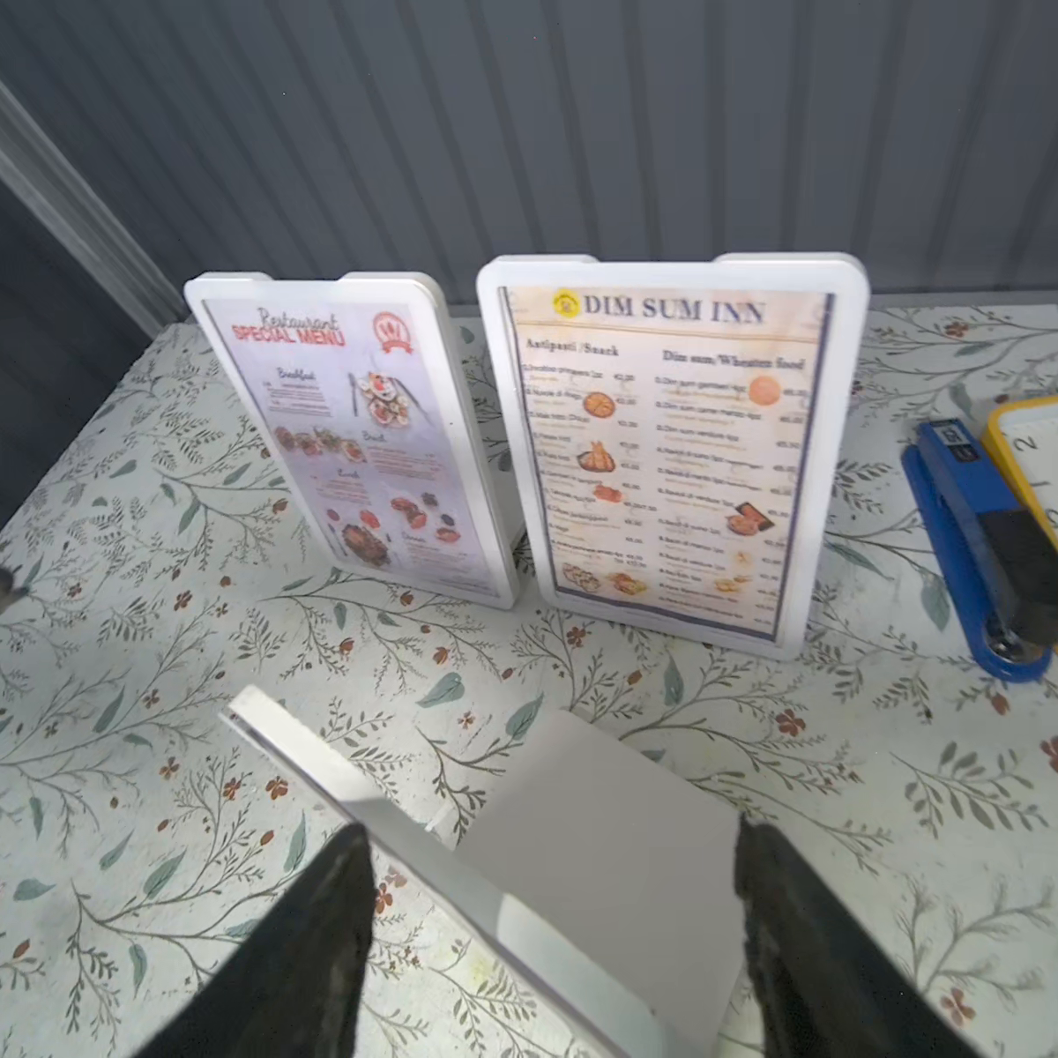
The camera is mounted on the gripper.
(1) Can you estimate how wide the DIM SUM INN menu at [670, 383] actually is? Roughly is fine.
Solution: It's about 14cm across.
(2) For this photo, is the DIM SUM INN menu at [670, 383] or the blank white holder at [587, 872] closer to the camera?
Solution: The nearer one is the DIM SUM INN menu.
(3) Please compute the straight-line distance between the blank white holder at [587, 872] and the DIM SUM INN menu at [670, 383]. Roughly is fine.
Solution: My estimate is 25cm.
